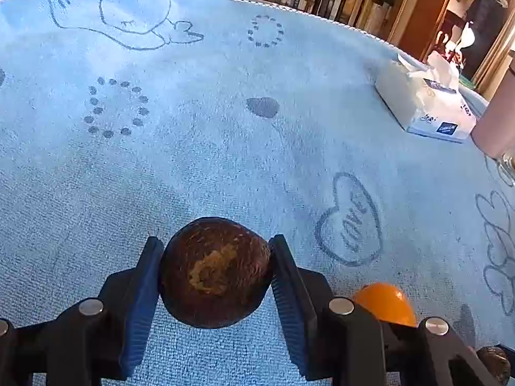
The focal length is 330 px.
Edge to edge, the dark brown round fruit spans 3.8 centimetres.
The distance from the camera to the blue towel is 19.2 centimetres.
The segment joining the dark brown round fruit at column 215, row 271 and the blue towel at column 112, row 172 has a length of 11.2 centimetres.
